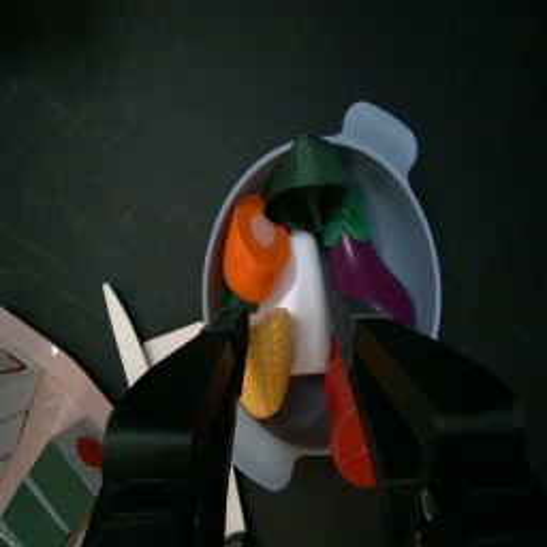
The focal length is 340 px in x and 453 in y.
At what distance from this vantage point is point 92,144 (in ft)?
0.753

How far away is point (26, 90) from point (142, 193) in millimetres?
102

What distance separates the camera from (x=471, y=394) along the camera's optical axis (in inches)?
2.91

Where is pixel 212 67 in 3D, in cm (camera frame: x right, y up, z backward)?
(-4.1, 10.8, -22.5)

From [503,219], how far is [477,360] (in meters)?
0.068

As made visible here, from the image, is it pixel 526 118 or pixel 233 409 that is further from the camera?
pixel 526 118

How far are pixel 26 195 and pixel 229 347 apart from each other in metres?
0.210

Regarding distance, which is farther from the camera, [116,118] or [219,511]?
[116,118]

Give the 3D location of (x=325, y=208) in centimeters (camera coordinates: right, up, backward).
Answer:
(2.9, 3.1, -19.0)

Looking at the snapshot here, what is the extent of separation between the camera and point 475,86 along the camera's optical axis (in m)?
0.212

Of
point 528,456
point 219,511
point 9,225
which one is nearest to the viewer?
point 219,511

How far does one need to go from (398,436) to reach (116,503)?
0.083 m

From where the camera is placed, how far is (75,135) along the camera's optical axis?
0.231 m

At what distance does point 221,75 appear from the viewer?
22.4cm

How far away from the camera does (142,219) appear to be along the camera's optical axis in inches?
8.88

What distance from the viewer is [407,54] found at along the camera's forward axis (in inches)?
8.48

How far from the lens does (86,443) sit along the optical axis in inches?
7.96

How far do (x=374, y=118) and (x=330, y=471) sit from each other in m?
0.159

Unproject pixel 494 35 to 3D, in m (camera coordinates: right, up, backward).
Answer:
(0.140, 0.117, -0.212)

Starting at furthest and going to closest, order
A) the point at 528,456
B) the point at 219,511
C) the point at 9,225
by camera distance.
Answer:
the point at 9,225
the point at 528,456
the point at 219,511

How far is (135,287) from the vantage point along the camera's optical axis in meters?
0.225

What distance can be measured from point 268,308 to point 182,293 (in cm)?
7.1
